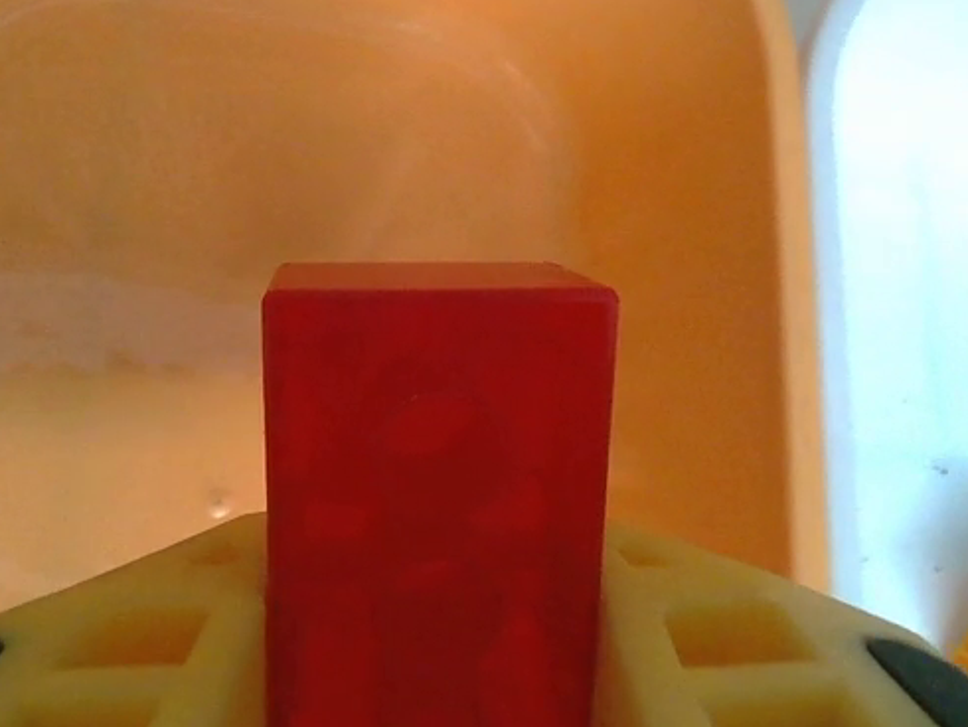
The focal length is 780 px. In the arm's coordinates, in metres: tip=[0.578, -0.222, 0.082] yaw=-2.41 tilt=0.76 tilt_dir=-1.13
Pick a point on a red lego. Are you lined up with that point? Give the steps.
Red lego: pixel (437, 477)
Spot straight below the gripper: (424, 557)
Gap right in the picture ~ -0.008 m
Gap up in the picture ~ 0.010 m
Picture right, in the arm's axes = (cos(yaw), sin(yaw)) = (cos(-2.41), sin(-2.41)) = (-0.744, -0.668)
Picture up, in the arm's axes = (-sin(yaw), cos(yaw)) = (0.668, -0.744)
Move = gap right * picture right + gap up * picture up = -0.008 * (-0.744, -0.668) + 0.010 * (0.668, -0.744) = (0.013, -0.002) m
New position = tip + move = (0.578, -0.222) + (0.013, -0.002) = (0.591, -0.224) m
Distance to move = sqrt(0.013**2 + (-0.002)**2) = 0.013 m
Lined up (within 0.02 m)? 0.013 < 0.02, so yes
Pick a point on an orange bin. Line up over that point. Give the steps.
Orange bin: pixel (279, 89)
Spot straight below the gripper: (424, 557)
Gap right in the picture ~ -0.016 m
Gap up in the picture ~ 0.090 m
Picture right, in the arm's axes = (cos(yaw), sin(yaw)) = (cos(-2.41), sin(-2.41)) = (-0.744, -0.668)
Picture up, in the arm's axes = (-sin(yaw), cos(yaw)) = (0.668, -0.744)
Move = gap right * picture right + gap up * picture up = -0.016 * (-0.744, -0.668) + 0.090 * (0.668, -0.744) = (0.072, -0.056) m
New position = tip + move = (0.578, -0.222) + (0.072, -0.056) = (0.650, -0.278) m
Distance to move = sqrt(0.072**2 + (-0.056)**2) = 0.091 m
Lined up before the move (within 0.02 m)? 0.091 >= 0.02, so no
